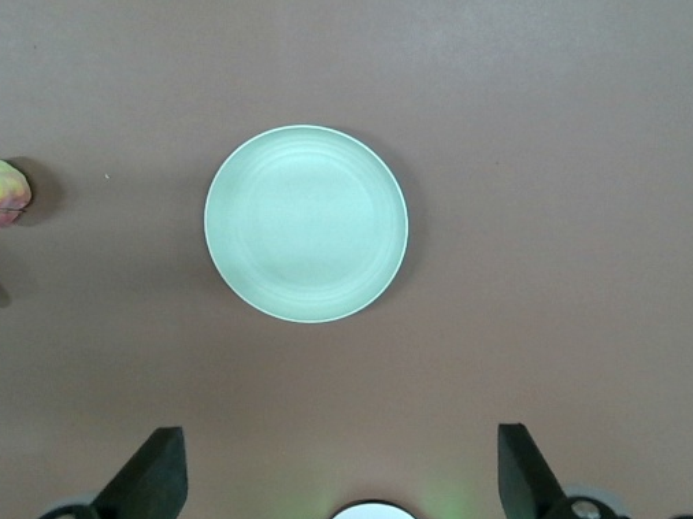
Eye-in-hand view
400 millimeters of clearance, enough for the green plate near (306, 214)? Yes.
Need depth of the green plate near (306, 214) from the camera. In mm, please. About 599 millimeters.
